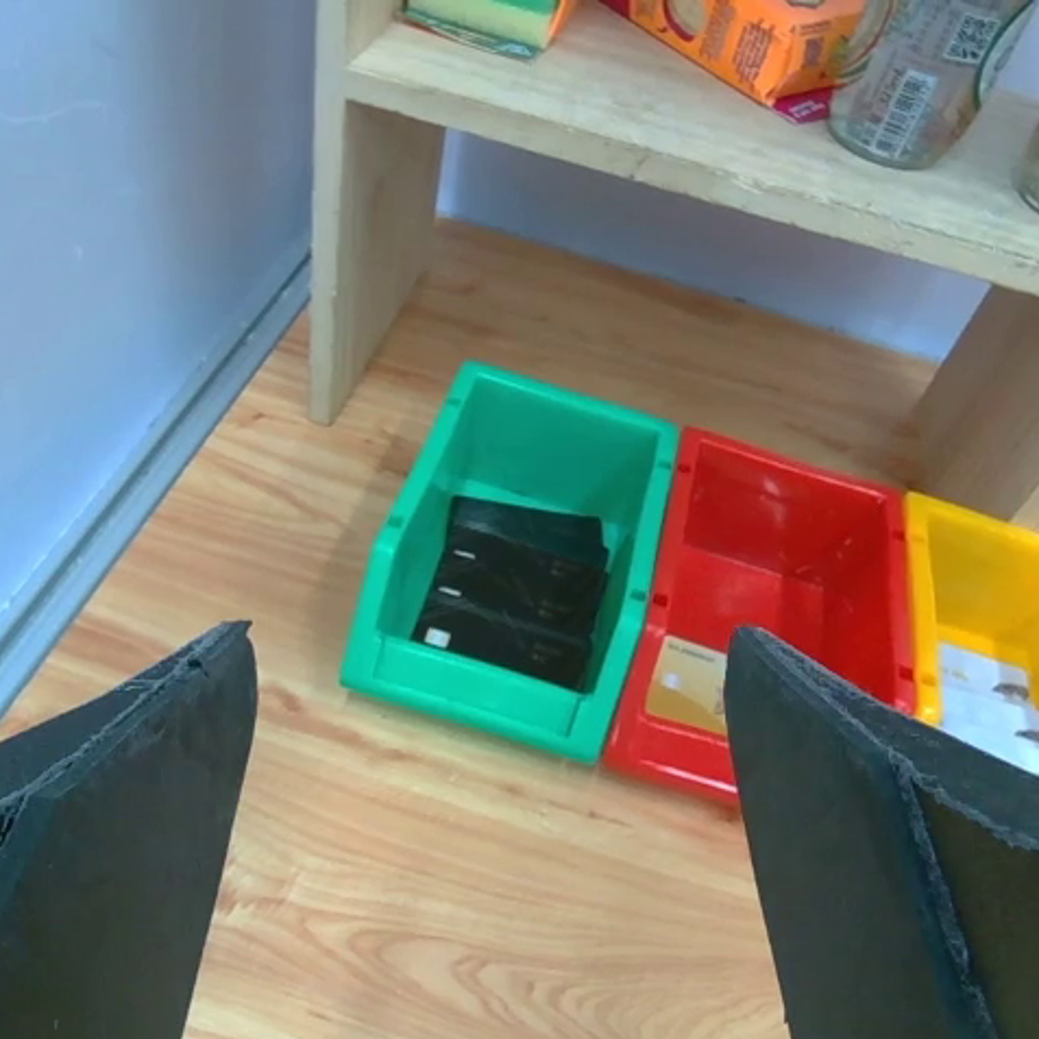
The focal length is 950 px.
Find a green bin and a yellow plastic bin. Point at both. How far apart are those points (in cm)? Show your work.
Green bin: pixel (536, 447), depth ≈ 52.0 cm
Yellow plastic bin: pixel (1022, 597), depth ≈ 50.4 cm
Difference across the image ≈ 27.3 cm
Depth difference = 52.0 - 50.4 = 1.6 cm
Total distance = √(difference across the image² + depth difference²) = √(27.3² + 1.6²) = 27.3 cm
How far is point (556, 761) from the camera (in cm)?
44.2
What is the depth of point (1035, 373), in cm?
49.6
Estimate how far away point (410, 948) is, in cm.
37.7
